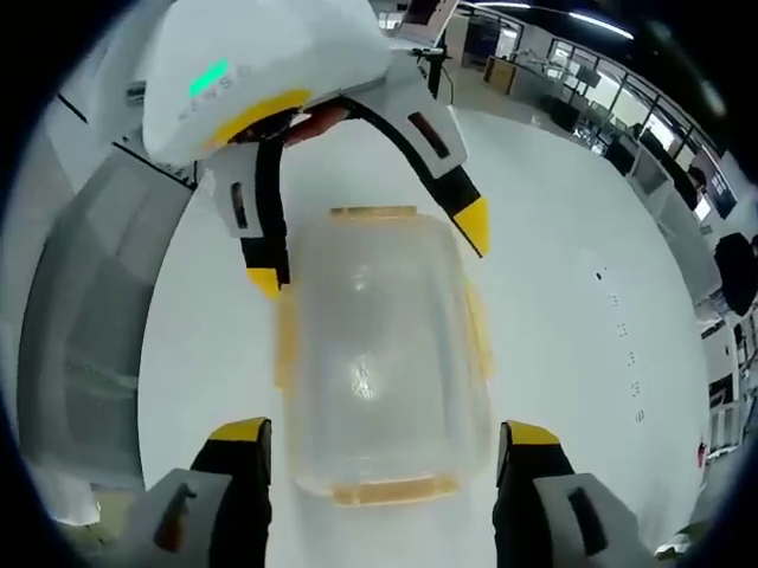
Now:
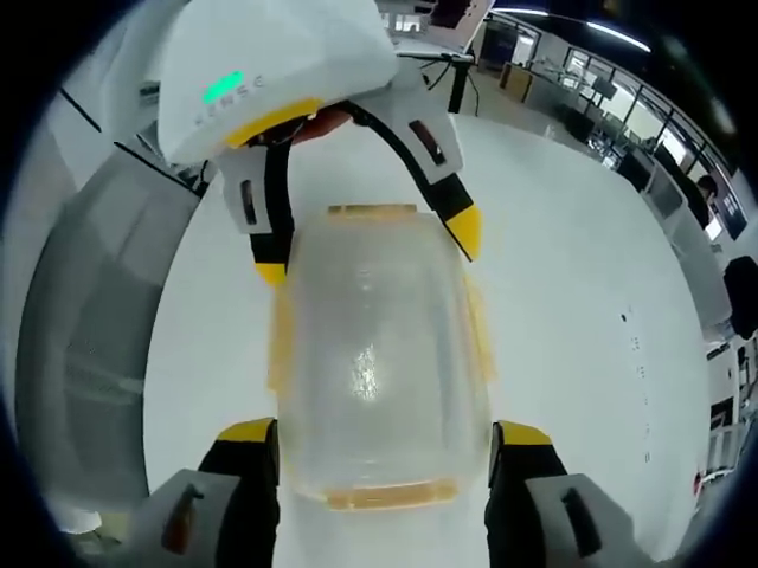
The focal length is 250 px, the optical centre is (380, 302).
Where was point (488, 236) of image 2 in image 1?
hidden
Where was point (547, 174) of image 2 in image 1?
[517, 151]
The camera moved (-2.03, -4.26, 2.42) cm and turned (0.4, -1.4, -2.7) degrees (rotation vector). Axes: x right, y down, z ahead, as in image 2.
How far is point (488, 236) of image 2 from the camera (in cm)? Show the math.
In image 1: hidden, so can't triangulate
Depth ≈ 25.8 cm
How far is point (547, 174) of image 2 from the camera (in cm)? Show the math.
In image 1: (517, 151)
Lens distortion: too large to triangulate
Depth ≈ 34.9 cm
